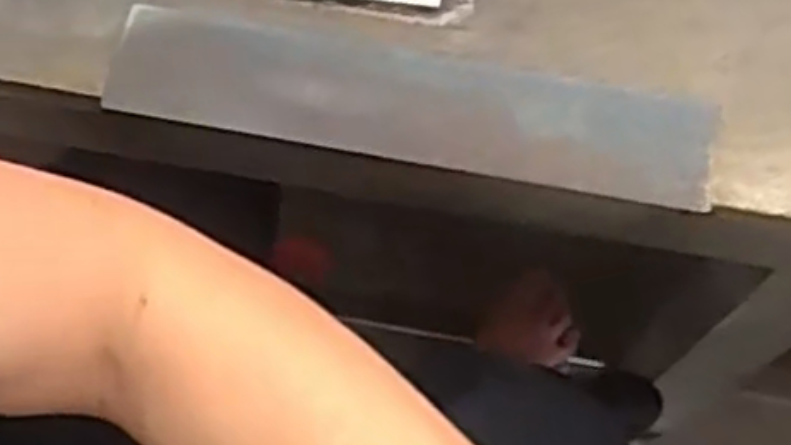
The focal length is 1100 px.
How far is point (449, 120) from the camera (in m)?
0.449
